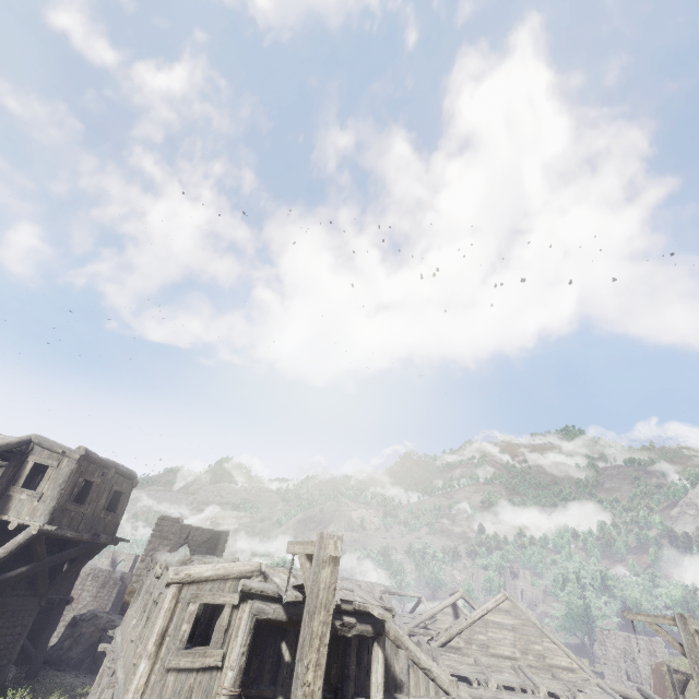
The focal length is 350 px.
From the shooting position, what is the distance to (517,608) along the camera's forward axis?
66.0 ft

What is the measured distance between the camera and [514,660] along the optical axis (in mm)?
18906

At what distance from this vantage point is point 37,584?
15055 millimetres

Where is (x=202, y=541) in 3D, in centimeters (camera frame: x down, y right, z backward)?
(1782, -1366, -3250)

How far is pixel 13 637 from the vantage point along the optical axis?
47.9 feet

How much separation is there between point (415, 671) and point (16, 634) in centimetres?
1662

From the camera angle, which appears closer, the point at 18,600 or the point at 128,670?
the point at 128,670

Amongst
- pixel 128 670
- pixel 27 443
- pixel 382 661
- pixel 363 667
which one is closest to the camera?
pixel 128 670

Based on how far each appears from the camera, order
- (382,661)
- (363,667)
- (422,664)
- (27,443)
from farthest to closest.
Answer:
(27,443), (422,664), (363,667), (382,661)

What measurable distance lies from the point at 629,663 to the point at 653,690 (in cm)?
2358

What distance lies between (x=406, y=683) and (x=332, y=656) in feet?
10.5

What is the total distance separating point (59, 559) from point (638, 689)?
95.7 ft

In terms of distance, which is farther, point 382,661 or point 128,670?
point 382,661

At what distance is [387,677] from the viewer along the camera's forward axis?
12.7 m

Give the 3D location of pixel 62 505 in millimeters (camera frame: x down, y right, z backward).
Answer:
(6196, -11414, -13914)

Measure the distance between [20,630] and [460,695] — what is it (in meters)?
18.4

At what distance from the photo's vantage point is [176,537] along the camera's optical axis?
1075 inches

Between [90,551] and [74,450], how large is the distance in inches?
206

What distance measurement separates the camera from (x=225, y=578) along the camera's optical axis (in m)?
9.84

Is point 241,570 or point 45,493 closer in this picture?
point 241,570

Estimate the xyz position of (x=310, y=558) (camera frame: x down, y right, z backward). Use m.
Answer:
(3.24, -0.60, -5.41)

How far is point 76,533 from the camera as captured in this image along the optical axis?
14672mm

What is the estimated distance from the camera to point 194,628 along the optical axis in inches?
554
